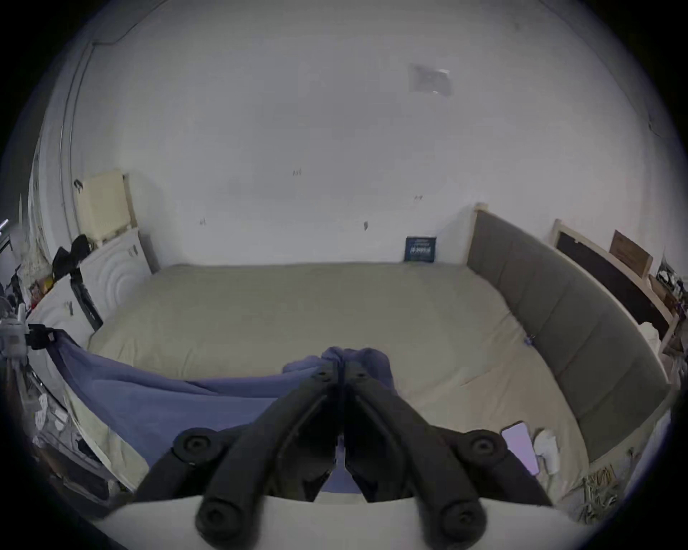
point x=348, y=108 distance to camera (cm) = 74.1
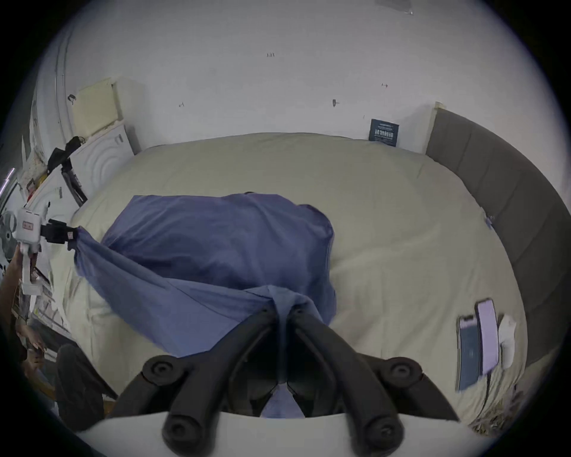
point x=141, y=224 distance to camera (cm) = 33.2
